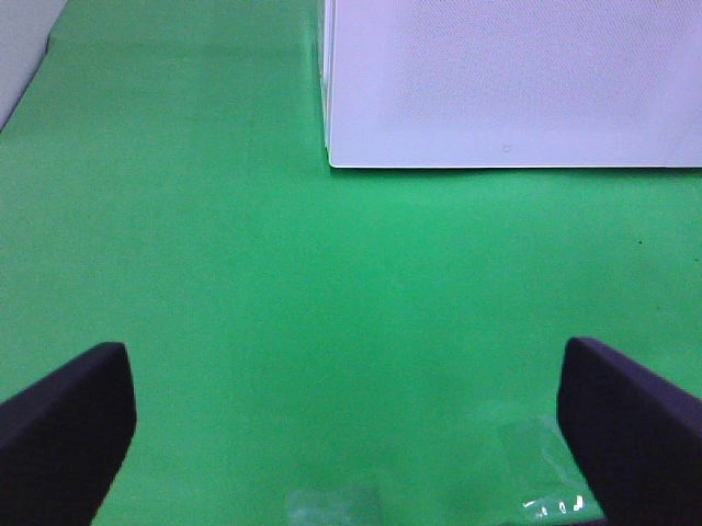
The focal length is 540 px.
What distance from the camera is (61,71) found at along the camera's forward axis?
2.139ft

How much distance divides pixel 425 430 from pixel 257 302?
16.6 centimetres

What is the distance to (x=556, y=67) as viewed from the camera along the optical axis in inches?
18.24

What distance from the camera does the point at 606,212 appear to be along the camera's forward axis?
53.1cm

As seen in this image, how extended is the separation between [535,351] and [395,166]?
22.1 centimetres

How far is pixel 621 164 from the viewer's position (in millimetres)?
553

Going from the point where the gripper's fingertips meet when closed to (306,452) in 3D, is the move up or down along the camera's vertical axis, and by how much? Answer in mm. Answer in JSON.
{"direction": "down", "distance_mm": 114}

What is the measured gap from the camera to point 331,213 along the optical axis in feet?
1.701

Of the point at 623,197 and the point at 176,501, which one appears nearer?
the point at 176,501

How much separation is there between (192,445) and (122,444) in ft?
0.925

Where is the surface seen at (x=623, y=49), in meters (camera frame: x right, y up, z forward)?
(0.227, 0.157, 0.453)

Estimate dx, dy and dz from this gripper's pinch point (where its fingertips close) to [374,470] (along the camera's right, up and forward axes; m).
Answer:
(0.017, -0.124, 0.245)

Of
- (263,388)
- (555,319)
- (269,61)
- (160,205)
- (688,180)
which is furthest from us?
(269,61)

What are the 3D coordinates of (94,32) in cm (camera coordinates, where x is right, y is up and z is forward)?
(-33.1, 27.0, 71.2)

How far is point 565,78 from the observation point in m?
0.471

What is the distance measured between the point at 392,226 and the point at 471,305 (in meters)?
0.107

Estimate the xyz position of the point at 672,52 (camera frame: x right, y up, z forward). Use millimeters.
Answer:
(270, 156, 455)

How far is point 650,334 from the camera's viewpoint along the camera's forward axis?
1.450 feet

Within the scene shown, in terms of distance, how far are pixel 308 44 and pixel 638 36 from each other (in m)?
0.404

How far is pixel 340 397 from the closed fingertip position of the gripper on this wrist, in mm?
290

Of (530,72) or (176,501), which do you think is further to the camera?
(530,72)

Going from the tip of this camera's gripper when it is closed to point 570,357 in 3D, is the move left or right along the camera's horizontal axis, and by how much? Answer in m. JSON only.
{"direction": "right", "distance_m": 0.047}

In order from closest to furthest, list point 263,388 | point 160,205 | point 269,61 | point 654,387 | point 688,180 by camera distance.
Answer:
point 654,387 < point 263,388 < point 160,205 < point 688,180 < point 269,61

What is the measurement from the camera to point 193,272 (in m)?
0.466

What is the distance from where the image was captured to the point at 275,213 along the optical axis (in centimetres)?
51.6

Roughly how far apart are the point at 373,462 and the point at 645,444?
30.2cm

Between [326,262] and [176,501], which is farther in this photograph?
[326,262]
